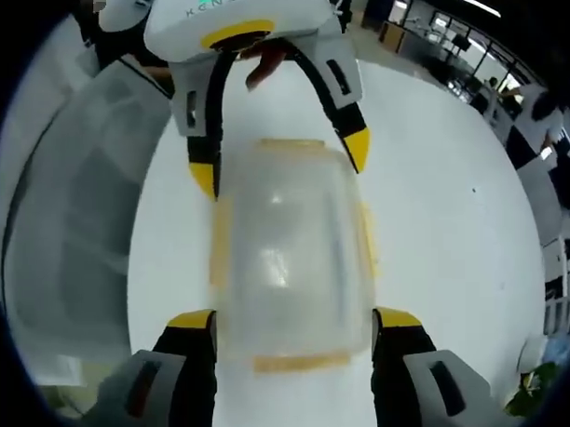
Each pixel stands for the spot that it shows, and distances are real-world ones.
> Let me check the distance from point 374,303 to point 236,100. Tell me briefly.
roughly 0.373 m
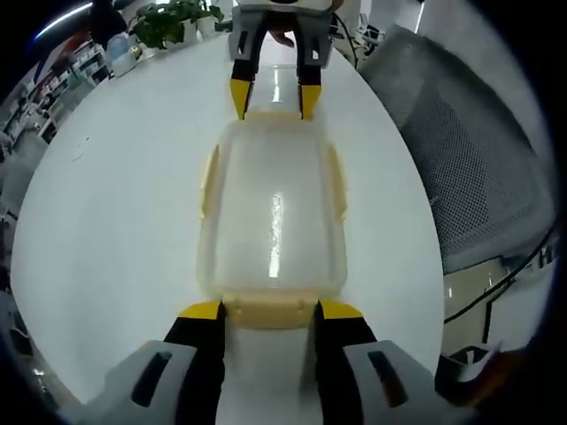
> Let me check the distance from point 310,260 to point 396,235. Tell me briefly.
roughly 0.087 m
